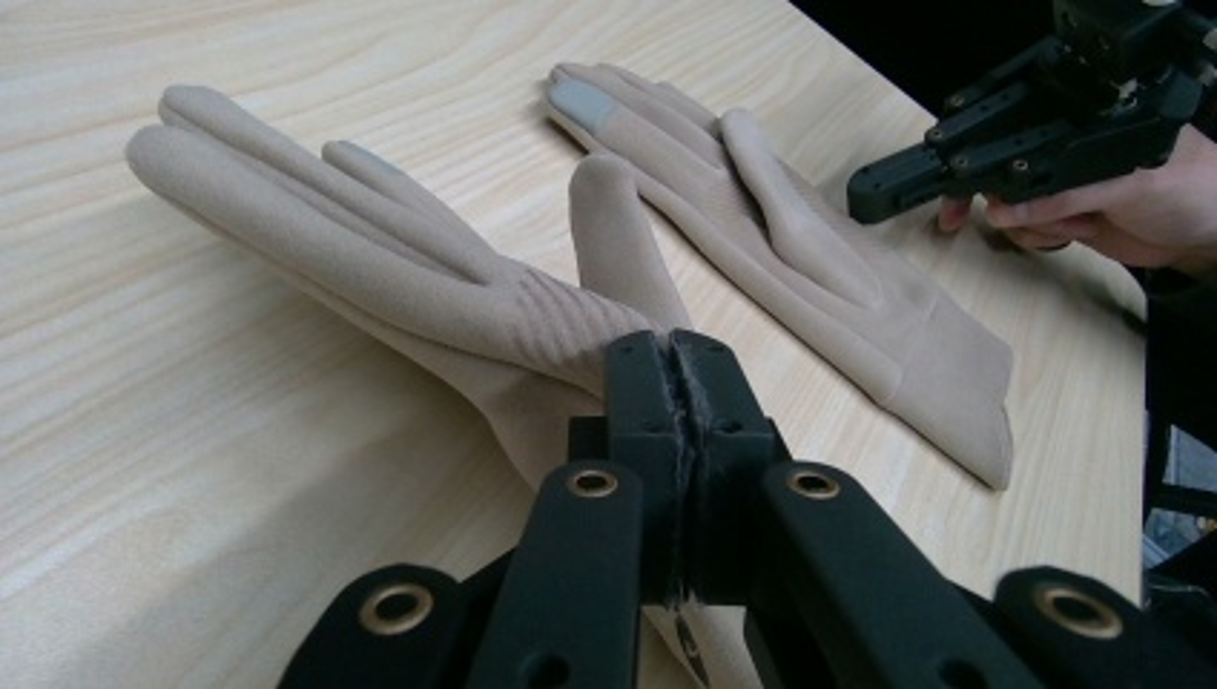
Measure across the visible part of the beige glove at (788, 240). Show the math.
True size ≈ 23.6 cm
Endpoints: (595, 67), (1010, 439)
Size in the image = √((1010 - 595)² + (439 - 67)²) = 557 px
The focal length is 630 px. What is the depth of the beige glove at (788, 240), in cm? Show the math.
Depth = focal length × true size / size in the image = 630 × 23.6 / 557 = 26.7 cm
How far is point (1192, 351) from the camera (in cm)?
34.7
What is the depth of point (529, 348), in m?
0.13
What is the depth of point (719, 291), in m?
0.25
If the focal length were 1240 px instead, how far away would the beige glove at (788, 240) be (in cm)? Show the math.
Depth = focal length × true size / size in the image = 1240 × 23.6 / 557 = 52.5 cm
